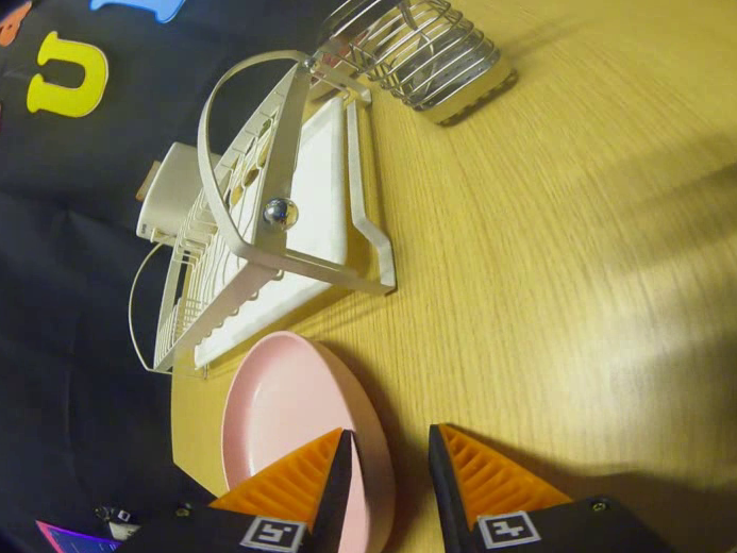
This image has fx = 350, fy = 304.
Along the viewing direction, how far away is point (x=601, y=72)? 4.4 inches
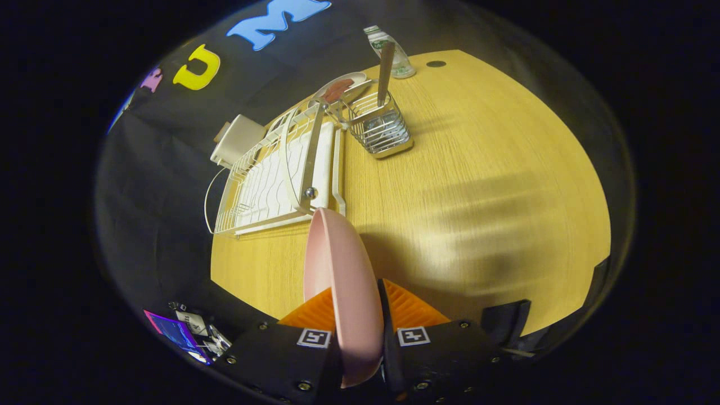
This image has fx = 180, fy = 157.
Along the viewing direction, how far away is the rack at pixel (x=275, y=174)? 16.0 inches
